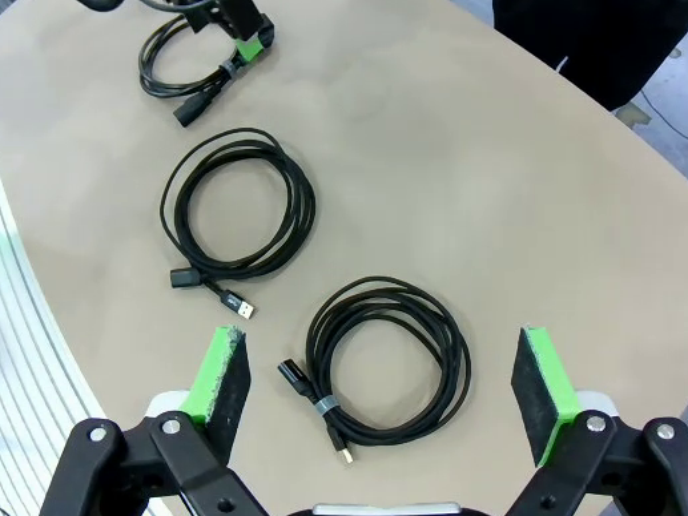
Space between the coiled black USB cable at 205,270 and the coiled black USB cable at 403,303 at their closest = 5.2 centimeters
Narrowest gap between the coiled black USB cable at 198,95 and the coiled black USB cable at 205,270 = 2.8 centimeters
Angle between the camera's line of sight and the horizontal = 70°
